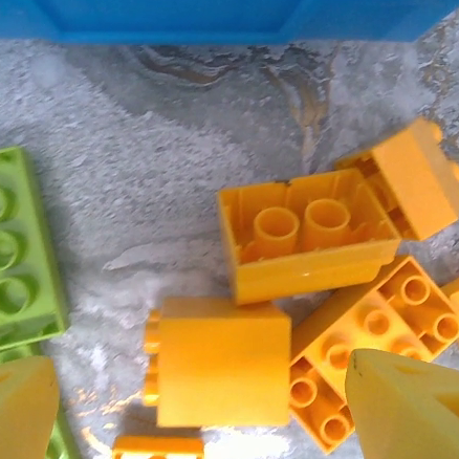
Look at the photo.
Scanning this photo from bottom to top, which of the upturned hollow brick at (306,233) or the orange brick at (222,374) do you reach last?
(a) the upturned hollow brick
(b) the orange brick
(a) the upturned hollow brick

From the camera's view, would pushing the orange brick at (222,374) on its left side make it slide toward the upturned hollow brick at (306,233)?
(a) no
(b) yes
(b) yes

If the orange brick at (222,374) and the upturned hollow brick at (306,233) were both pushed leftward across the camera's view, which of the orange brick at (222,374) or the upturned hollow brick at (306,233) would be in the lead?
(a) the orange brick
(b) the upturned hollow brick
(a) the orange brick

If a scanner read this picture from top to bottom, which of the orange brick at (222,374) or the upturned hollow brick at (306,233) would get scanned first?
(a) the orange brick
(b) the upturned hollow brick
(b) the upturned hollow brick

